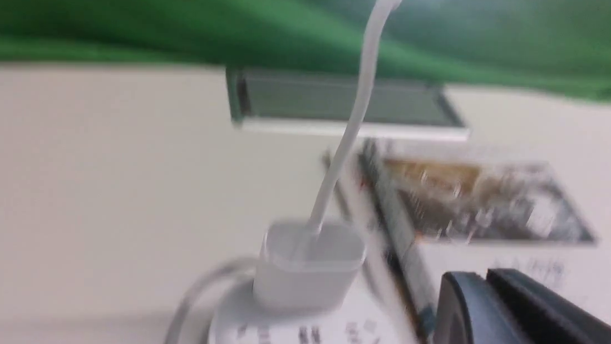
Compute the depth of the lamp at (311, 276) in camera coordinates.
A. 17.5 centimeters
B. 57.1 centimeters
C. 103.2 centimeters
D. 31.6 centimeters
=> D
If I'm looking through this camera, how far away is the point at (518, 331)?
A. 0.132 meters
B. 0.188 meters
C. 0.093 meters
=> C
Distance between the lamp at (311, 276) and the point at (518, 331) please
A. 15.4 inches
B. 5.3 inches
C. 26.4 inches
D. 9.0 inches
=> D
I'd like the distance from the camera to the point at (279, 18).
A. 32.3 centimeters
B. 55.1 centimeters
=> B
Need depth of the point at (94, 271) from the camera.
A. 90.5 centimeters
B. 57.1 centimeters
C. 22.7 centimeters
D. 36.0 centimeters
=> D
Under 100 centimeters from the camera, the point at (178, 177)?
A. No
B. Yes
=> B
